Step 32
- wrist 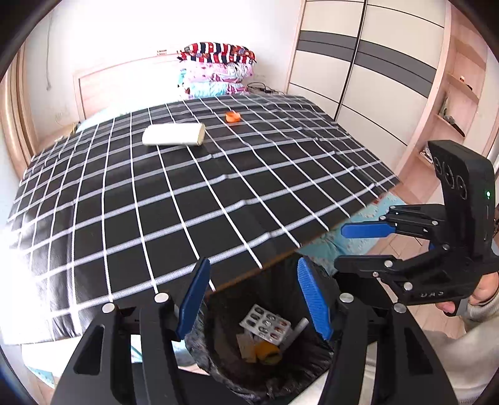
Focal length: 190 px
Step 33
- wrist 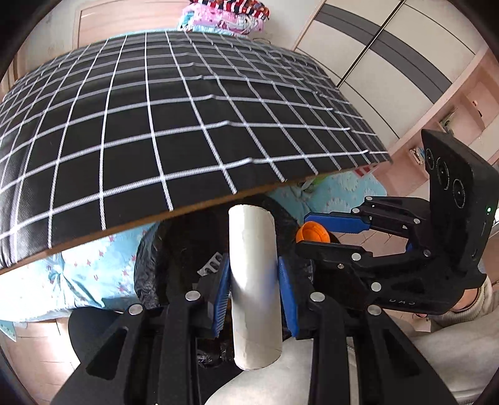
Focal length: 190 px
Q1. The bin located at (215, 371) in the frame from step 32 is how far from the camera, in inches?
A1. 7.1 inches.

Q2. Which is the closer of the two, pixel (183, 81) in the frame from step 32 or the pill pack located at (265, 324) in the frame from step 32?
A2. The pill pack located at (265, 324) in the frame from step 32.

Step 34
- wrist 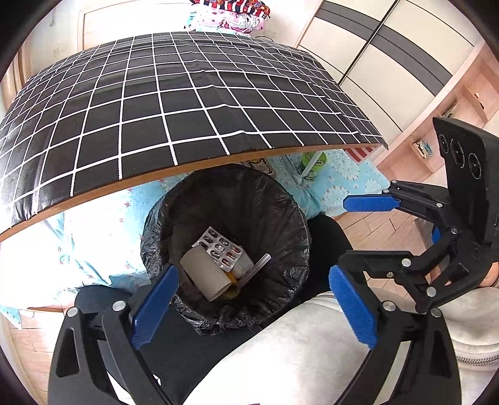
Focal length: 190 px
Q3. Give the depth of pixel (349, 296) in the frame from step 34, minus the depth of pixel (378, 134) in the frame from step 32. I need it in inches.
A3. -50.7 inches.

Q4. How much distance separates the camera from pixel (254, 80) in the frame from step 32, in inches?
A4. 71.0 inches.

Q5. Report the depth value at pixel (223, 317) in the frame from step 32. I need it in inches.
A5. 13.4 inches.

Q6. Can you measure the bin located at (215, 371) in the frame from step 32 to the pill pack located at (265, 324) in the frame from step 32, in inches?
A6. 7.5 inches.

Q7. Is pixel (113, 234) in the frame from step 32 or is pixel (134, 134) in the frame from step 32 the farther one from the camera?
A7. Pixel (134, 134) in the frame from step 32.

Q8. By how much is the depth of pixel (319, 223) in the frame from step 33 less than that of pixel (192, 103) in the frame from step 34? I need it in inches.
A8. 1.0 inches.

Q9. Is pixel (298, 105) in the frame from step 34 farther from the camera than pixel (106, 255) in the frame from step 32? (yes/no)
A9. Yes.

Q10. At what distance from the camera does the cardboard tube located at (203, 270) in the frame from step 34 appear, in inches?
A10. 12.8 inches.

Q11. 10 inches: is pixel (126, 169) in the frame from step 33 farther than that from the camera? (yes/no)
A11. No.

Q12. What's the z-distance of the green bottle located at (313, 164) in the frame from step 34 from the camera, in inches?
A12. 19.5 inches.

